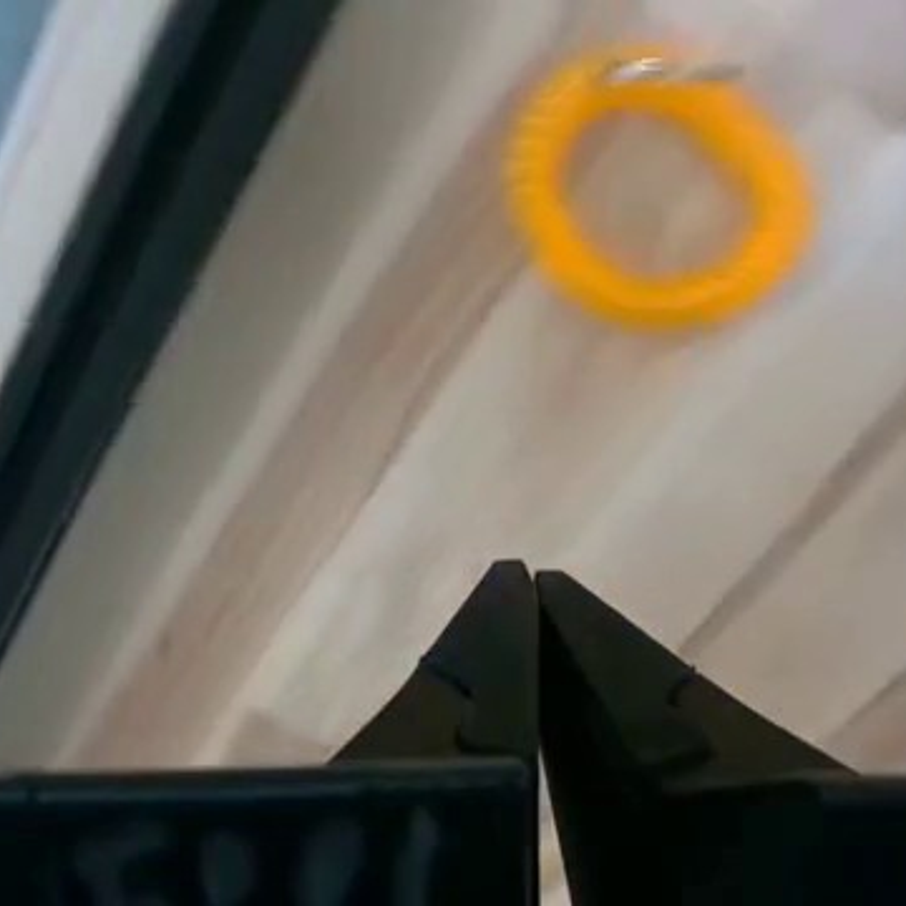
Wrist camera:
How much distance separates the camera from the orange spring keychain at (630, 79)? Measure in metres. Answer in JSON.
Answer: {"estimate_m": 0.182}
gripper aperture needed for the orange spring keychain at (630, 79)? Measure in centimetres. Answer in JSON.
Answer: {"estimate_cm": 7.1}
